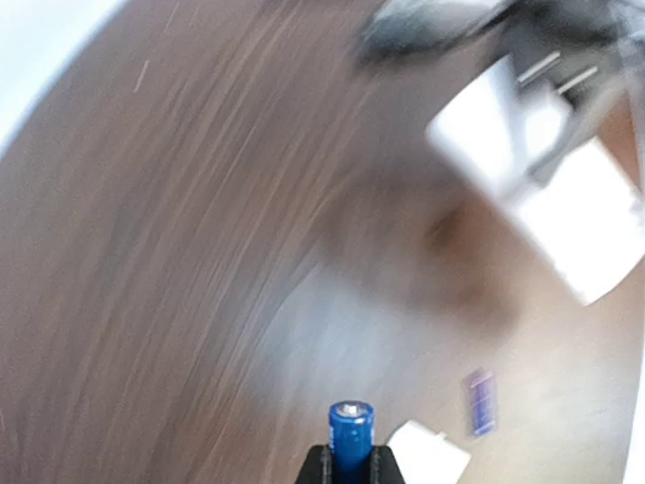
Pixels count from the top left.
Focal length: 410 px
the spot at 470,322 depth value	26 centimeters
range the spot at 76,96 to the spot at 143,371	33 centimeters
the spot at 329,288 depth value	28 centimeters
camera-to-spot at 76,96 distance	39 centimeters
camera range to the spot at 165,122	36 centimeters
